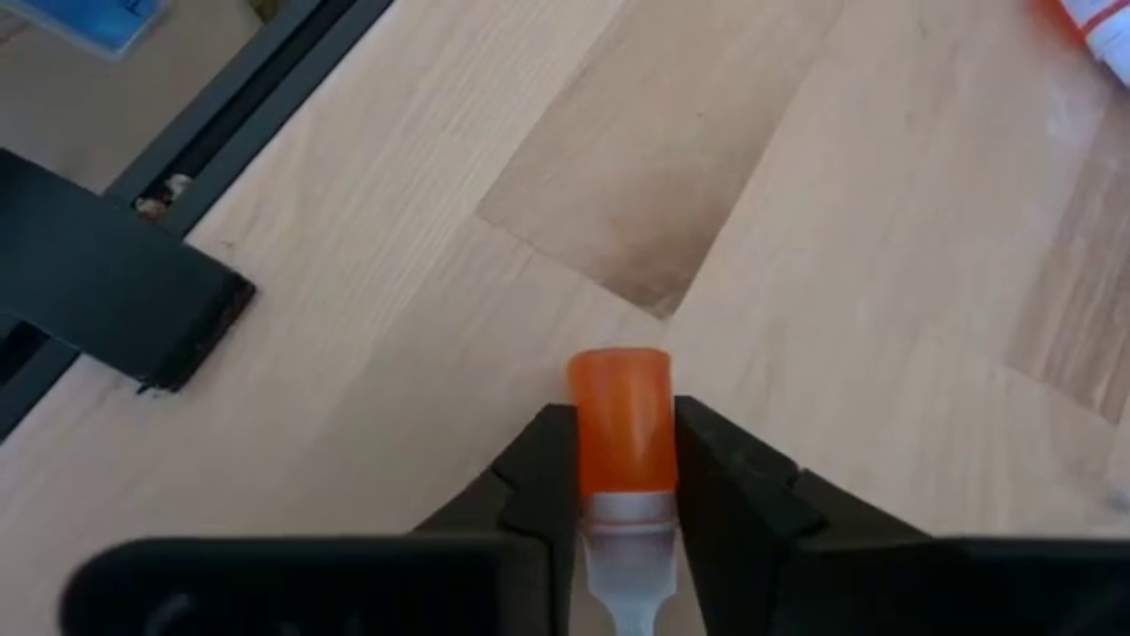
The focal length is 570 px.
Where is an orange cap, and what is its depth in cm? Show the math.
Location: (618, 377)
Edges: (618, 348), (629, 492)
Apparent size = sqrt((629 - 618)**2 + (492 - 348)**2) = 144 px
Actual size ~ 2.4 cm
Depth = focal length * actual size / apparent size = 570 * 2.4 / 144 = 9.5 cm
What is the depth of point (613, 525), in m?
0.09
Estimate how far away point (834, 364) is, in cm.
11.8
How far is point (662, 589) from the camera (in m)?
0.10
